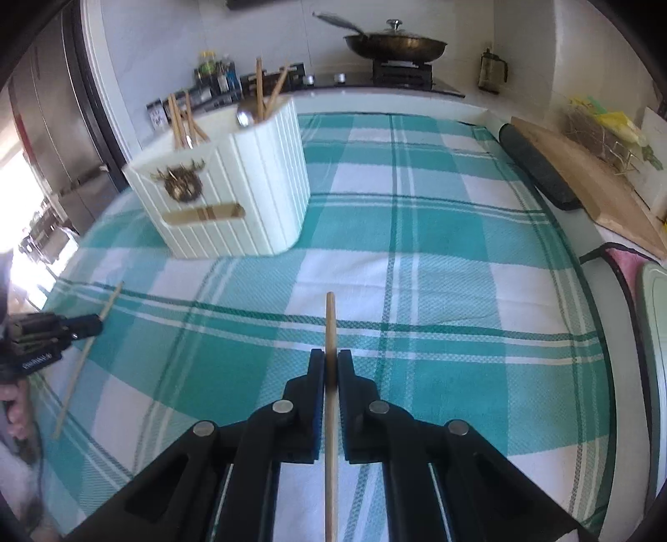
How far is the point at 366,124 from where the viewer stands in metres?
0.443

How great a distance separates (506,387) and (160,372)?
0.907 feet

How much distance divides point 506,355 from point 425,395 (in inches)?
2.92

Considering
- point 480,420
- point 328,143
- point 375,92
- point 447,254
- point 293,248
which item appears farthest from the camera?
point 375,92

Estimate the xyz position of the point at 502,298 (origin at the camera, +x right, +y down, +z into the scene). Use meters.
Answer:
(0.150, 0.009, 0.185)

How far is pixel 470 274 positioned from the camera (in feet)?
0.670

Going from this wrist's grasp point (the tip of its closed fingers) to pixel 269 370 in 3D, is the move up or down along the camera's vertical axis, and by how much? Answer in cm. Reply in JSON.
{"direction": "down", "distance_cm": 2.3}

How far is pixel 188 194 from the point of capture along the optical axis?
0.181 metres

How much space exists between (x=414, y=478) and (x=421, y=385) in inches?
4.88

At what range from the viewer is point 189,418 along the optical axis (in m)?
0.154

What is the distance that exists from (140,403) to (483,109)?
75.1 cm

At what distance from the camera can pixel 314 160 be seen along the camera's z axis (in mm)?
355

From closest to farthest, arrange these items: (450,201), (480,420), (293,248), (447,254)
(480,420), (447,254), (293,248), (450,201)

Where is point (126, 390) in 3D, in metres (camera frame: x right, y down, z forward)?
(-0.187, 0.095, 0.167)

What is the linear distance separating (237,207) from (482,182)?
12.51 inches

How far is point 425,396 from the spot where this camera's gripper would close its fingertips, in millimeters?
76

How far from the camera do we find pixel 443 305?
191 millimetres

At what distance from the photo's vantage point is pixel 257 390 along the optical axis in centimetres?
16.6

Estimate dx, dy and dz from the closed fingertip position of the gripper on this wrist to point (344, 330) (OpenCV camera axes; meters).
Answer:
(0.010, -0.005, 0.060)

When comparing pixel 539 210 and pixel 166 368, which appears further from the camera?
pixel 539 210

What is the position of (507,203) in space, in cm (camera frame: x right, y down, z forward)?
(23.1, -11.0, 25.9)

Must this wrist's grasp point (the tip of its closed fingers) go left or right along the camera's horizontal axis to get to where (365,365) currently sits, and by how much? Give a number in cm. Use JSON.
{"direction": "right", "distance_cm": 2.4}

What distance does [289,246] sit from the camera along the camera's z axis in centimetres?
24.4

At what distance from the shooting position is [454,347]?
0.169 m

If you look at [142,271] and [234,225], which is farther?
[142,271]

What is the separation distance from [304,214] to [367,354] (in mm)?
164

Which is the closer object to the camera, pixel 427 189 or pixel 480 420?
pixel 480 420
